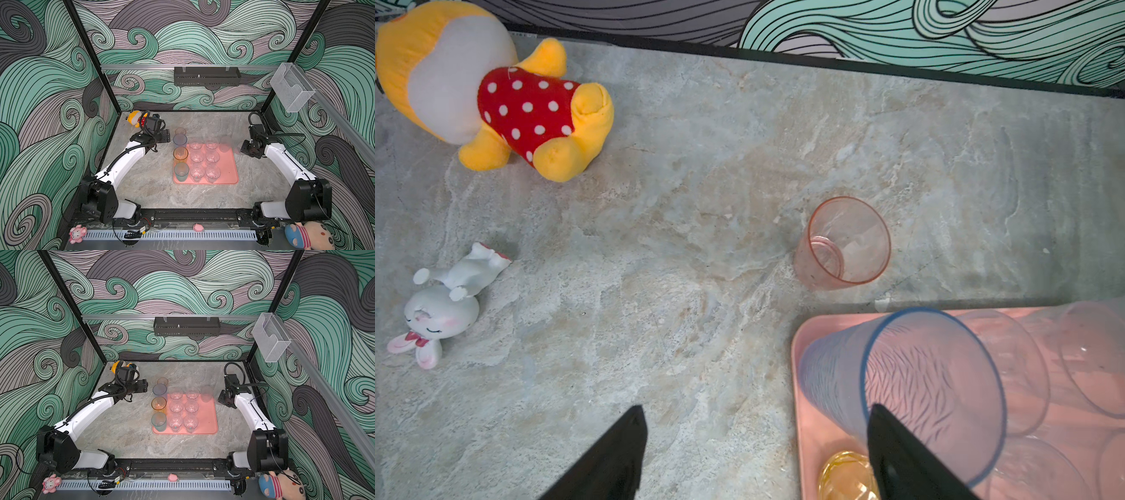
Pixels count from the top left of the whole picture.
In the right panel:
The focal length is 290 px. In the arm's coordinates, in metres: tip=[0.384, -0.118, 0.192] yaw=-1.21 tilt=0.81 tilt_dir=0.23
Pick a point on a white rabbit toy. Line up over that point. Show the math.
White rabbit toy: pixel (442, 308)
Where the gripper would land: (727, 381)
Gap right in the image ≈ -0.223 m
Gap up in the image ≈ 0.054 m
Image right, in the arm's axes = (cos(yaw), sin(yaw)) = (cos(-1.21), sin(-1.21)) = (0.353, -0.936)
Image up, in the arm's axes = (-sin(yaw), cos(yaw)) = (0.936, 0.353)
Move = gap right × image right + gap up × image up = -0.223 × (0.353, -0.936) + 0.054 × (0.936, 0.353) = (-0.028, 0.228) m
New position = tip + move = (0.384, -0.118) + (-0.028, 0.228) = (0.356, 0.110) m
Length of the move = √((-0.028)² + 0.228²) = 0.230 m
Lined up already (within 0.02 m)? 0.230 ≥ 0.02, so no
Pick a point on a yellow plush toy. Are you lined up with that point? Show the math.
Yellow plush toy: pixel (486, 91)
Where the gripper would land: (727, 381)
Gap right in the image ≈ -0.216 m
Gap up in the image ≈ 0.224 m
Image right, in the arm's axes = (cos(yaw), sin(yaw)) = (cos(-1.21), sin(-1.21)) = (0.353, -0.936)
Image up, in the arm's axes = (-sin(yaw), cos(yaw)) = (0.936, 0.353)
Move = gap right × image right + gap up × image up = -0.216 × (0.353, -0.936) + 0.224 × (0.936, 0.353) = (0.133, 0.281) m
New position = tip + move = (0.384, -0.118) + (0.133, 0.281) = (0.517, 0.163) m
Length of the move = √(0.133² + 0.281²) = 0.311 m
Lined up (within 0.02 m)? 0.311 ≥ 0.02, so no
